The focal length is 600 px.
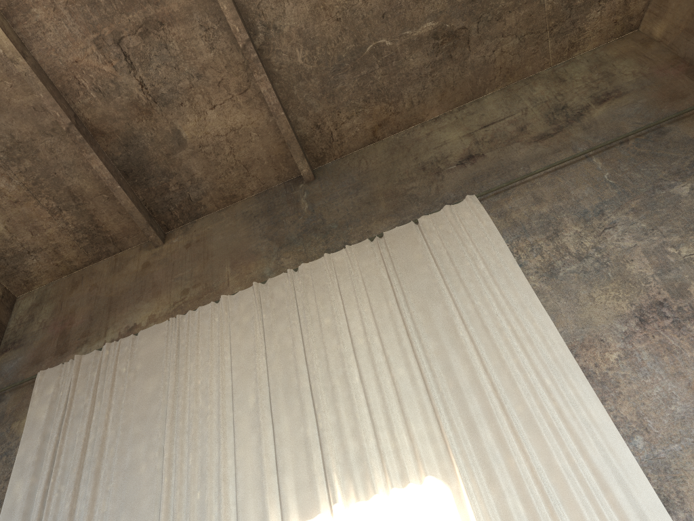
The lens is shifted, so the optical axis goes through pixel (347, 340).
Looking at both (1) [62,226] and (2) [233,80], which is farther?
(1) [62,226]

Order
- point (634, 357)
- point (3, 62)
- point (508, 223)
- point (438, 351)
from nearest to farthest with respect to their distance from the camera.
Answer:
1. point (634, 357)
2. point (438, 351)
3. point (508, 223)
4. point (3, 62)

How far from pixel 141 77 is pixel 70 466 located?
6.22m

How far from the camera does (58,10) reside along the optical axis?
8.87 m

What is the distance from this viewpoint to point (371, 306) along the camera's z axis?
8174 mm

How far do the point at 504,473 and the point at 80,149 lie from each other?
8.55 metres

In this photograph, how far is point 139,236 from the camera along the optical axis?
11764mm

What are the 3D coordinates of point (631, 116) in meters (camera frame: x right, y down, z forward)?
(4.35, -3.42, 9.08)

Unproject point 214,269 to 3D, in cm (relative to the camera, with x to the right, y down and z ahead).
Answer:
(-231, -125, 1039)

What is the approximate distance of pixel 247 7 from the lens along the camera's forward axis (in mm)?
9264

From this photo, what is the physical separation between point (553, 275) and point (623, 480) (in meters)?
2.97

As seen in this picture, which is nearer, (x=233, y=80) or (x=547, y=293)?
(x=547, y=293)

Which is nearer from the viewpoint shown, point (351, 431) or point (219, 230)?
point (351, 431)

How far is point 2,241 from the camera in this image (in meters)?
11.3

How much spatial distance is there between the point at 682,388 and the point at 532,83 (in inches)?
269

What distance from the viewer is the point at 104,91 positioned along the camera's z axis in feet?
32.1

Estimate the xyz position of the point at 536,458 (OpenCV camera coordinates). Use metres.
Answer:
(1.91, 1.19, 6.00)

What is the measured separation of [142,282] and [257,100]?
384 cm

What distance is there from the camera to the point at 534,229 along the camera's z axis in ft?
27.1

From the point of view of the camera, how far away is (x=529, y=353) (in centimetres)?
678

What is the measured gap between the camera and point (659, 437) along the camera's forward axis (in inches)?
230

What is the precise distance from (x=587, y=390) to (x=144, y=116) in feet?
27.4

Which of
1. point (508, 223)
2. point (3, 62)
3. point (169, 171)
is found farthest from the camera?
point (169, 171)
